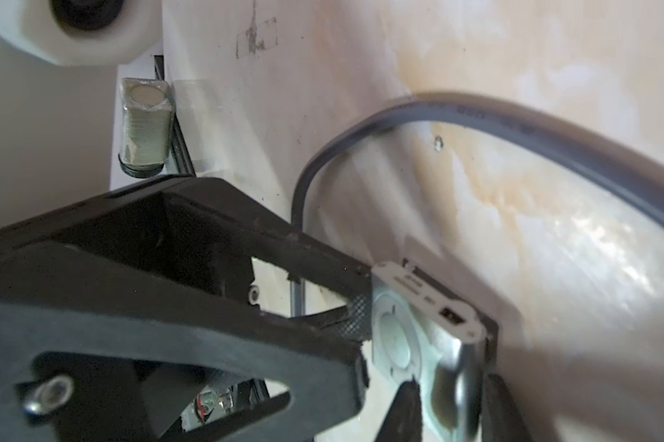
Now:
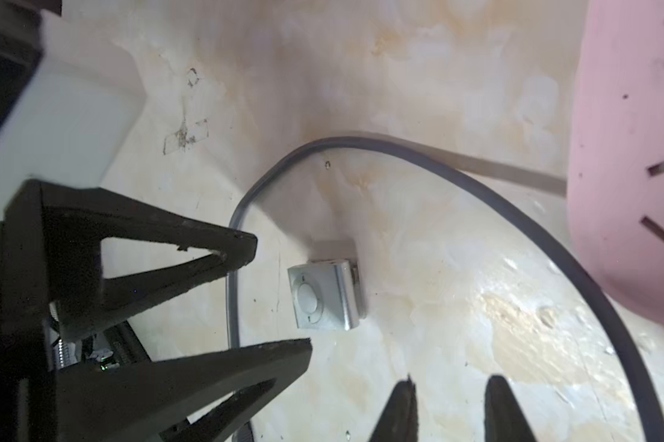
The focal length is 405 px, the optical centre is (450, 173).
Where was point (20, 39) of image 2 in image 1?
moved
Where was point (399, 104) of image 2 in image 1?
[641, 53]
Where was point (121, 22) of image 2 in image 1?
out of view
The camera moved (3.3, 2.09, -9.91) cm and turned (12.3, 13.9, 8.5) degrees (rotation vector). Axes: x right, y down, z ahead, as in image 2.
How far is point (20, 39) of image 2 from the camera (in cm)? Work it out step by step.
In image 1: it moved, so can't triangulate
Depth ≈ 8.0 cm
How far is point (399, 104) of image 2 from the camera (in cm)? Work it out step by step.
In image 1: (641, 53)
Lens distortion: small, but non-square pixels can throw off triangulation
Depth ≈ 17.0 cm
